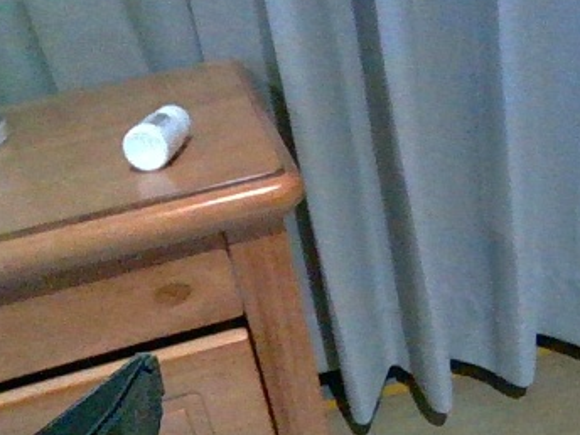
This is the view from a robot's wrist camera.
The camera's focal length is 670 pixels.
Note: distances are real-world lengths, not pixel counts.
Quick check: how far is the spot at 272,386 from the spot at 425,85? Estimated: 16.0 in.
I need the actual distance from the spot at 164,265 to the spot at 378,49, not the on-screen one. About 15.2 in.
What's the straight distance from the spot at 218,105 over to the spot at 102,267? They're about 9.1 in apart.
Less than 50 in from the camera: is that where the spot at 272,386 is? Yes or no? Yes
closer to camera: the spot at 378,49 or the spot at 218,105? The spot at 218,105 is closest.
Where along the depth axis is the spot at 112,93, counting from the camera? Close to 28.3 in.
